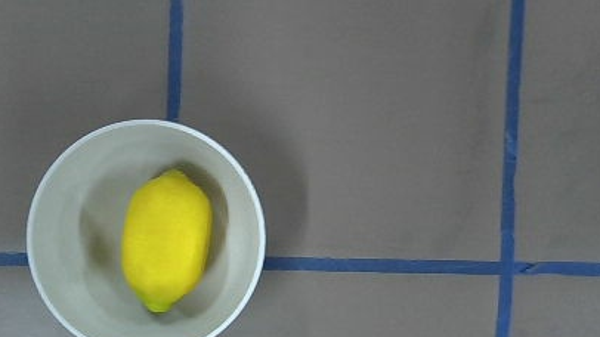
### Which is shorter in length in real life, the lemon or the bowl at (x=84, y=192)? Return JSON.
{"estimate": "lemon"}

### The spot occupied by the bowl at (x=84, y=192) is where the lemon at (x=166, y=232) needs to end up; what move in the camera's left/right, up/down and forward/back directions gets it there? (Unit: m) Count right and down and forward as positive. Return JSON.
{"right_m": -0.06, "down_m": -0.03, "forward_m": 0.03}

